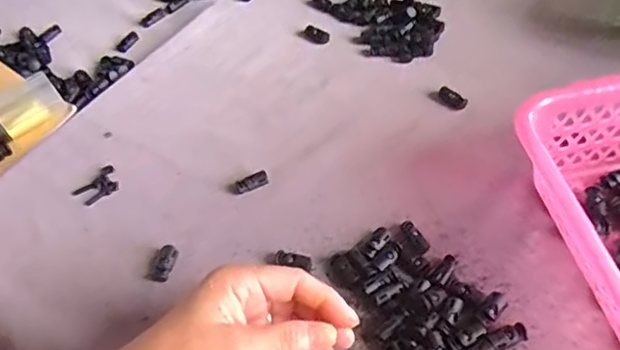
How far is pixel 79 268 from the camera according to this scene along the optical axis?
44.3 centimetres

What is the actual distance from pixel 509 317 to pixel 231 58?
1.206ft

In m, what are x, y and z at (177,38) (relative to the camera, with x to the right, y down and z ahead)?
(-0.145, -0.150, 0.621)

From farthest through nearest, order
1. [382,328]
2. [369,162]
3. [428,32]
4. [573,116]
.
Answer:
[428,32]
[369,162]
[573,116]
[382,328]

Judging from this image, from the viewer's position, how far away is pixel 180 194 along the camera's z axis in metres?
0.478

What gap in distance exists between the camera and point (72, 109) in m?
0.557

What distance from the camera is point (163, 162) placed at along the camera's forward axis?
505mm

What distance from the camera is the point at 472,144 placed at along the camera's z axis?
0.495 metres

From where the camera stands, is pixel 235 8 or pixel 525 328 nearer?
pixel 525 328

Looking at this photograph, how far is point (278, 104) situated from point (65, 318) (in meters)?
0.259

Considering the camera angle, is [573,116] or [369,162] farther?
[369,162]

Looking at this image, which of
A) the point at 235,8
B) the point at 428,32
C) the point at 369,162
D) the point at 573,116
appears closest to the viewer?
the point at 573,116

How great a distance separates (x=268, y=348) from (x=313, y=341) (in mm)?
27

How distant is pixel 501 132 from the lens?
19.61 inches

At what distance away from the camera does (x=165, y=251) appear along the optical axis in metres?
0.436

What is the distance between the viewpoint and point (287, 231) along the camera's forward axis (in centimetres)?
44.4

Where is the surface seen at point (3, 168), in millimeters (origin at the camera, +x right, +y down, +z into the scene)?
(-283, -6, 525)

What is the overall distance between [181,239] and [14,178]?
18.0cm

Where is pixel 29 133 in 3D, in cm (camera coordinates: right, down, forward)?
(-26.7, -3.9, 54.0)

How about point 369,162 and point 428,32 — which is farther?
point 428,32

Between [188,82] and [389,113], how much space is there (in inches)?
8.11

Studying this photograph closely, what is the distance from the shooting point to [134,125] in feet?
1.762

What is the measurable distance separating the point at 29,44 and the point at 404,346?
0.545 meters
